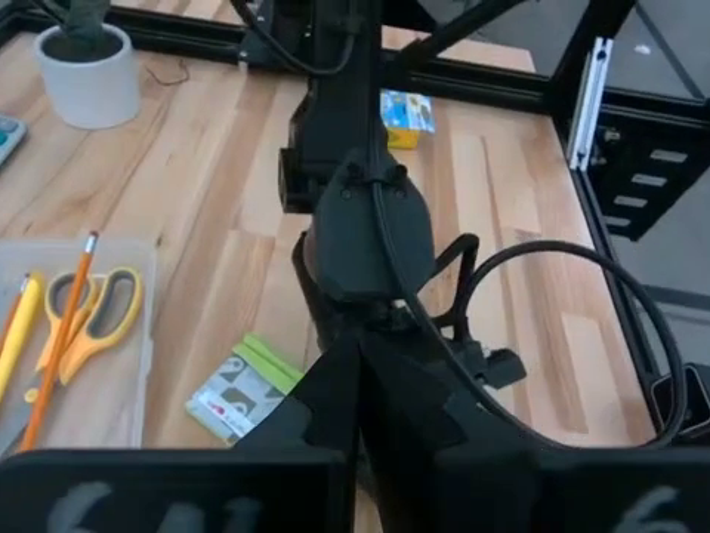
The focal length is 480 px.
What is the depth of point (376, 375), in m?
0.084
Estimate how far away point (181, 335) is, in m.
0.379
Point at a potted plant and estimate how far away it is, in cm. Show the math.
Location: (83, 46)
Edge pixels: (40, 66), (133, 59)
Span in pixels = √((133 − 40)² + (66 − 59)²) = 93 px
Actual span ≈ 9.2 cm
Distance from the camera = focal length × actual span / span in pixels = 480 × 9.2 / 93 = 47.5 cm
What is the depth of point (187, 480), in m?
0.035
